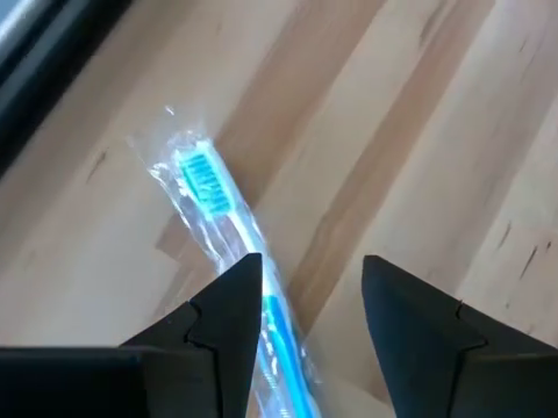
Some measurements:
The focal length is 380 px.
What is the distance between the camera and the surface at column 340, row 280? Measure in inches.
5.7
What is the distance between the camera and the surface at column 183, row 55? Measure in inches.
6.2
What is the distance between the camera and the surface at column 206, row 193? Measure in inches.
5.6
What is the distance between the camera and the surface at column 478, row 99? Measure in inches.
6.1
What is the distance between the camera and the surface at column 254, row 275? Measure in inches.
3.5
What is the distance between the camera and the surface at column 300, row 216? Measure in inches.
5.8
